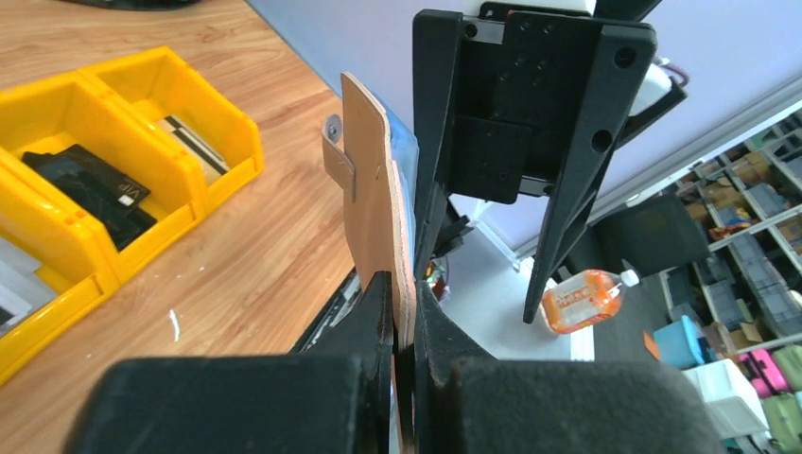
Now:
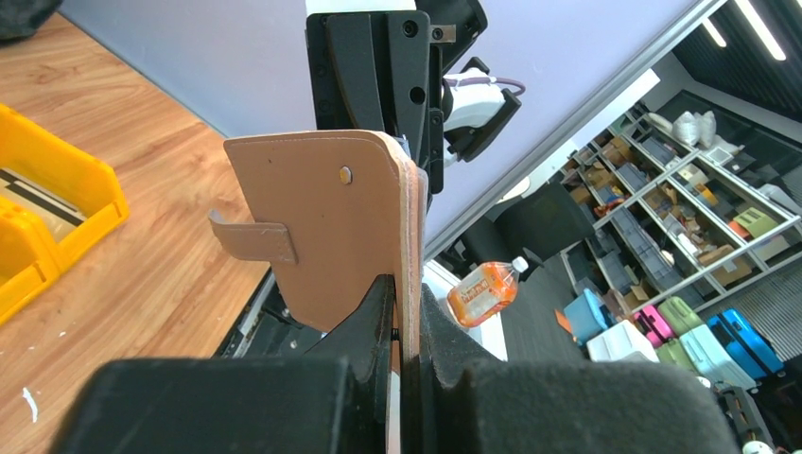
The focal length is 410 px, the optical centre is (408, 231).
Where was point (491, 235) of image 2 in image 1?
[589, 241]
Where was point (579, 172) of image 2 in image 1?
[698, 186]
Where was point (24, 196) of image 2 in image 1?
[185, 142]
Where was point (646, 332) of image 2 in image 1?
[752, 378]
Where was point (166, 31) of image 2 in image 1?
[310, 0]
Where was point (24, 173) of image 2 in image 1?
[187, 121]
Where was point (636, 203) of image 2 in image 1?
[765, 231]
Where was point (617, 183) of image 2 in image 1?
[744, 204]
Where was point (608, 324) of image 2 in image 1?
[705, 360]
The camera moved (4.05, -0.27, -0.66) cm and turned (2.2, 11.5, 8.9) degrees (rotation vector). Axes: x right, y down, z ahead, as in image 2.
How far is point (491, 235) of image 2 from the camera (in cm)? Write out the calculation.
Match in image 1: (589, 241)
Lens distortion: small
Corrected for the turn = (589, 241) rotated by (-2.2, -11.5, -8.9) degrees = (498, 235)
Disparity in x = 498 - 491 = 7 px, too small to triangulate
Depth by eye ≈ 267.8 cm
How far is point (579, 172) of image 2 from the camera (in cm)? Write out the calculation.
Match in image 1: (698, 186)
Lens distortion: small
Corrected for the turn = (698, 186) rotated by (-2.2, -11.5, -8.9) degrees = (580, 172)
Disparity in x = 580 - 579 = 1 px, too small to triangulate
Depth by eye ≈ 610.9 cm
